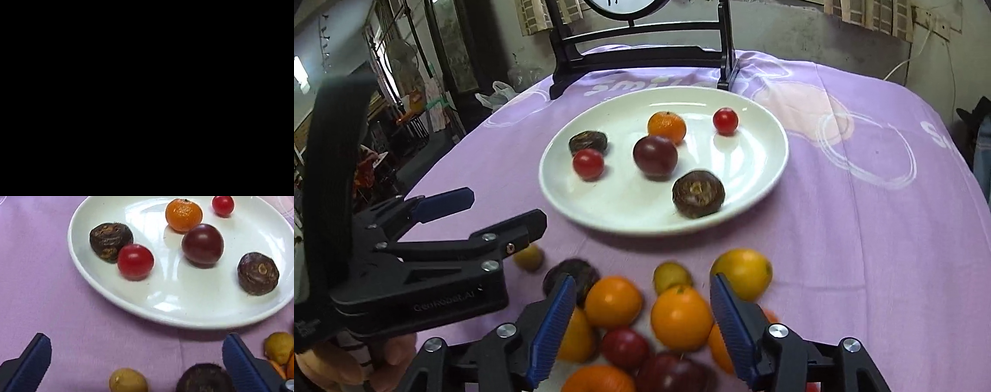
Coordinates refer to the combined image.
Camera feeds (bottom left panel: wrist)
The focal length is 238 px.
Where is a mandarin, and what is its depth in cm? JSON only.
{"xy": [183, 214], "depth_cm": 25.2}
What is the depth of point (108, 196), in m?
0.29
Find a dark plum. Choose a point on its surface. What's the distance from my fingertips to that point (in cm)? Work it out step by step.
Where the fingertips would meet: at (135, 335), depth ≈ 13.1 cm
Dark plum: at (202, 244), depth ≈ 21.4 cm
Forward = object depth - fingertip depth = 21.4 - 13.1 = 8.3 cm
Right of the fingertips ≈ 6.2 cm
Down from the fingertips ≈ -6.2 cm
Distance = √(forward² + right² + down²) = √(8.3² + 6.2² + (-6.2)²) = 12.1 cm
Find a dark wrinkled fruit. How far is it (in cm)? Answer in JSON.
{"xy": [204, 389], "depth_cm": 14.2}
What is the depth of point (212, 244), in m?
0.21
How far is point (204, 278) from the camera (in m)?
0.22
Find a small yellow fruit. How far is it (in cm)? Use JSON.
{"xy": [128, 385], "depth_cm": 14.4}
